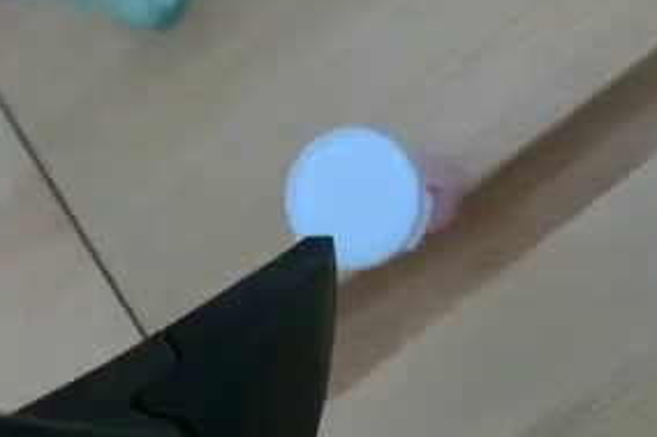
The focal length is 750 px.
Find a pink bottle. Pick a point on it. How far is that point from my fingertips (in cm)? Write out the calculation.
Where the fingertips would meet: pixel (501, 269), depth ≈ 11.0 cm
Pink bottle: pixel (362, 200), depth ≈ 13.7 cm
Forward = object depth - fingertip depth = 13.7 - 11.0 = 2.7 cm
Right of the fingertips ≈ -2.3 cm
Down from the fingertips ≈ -0.8 cm
Distance = √(forward² + right² + down²) = √(2.7² + (-2.3)² + (-0.8)²) = 3.6 cm
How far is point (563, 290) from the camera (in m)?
0.237
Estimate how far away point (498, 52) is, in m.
0.201
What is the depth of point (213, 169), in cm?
21.5
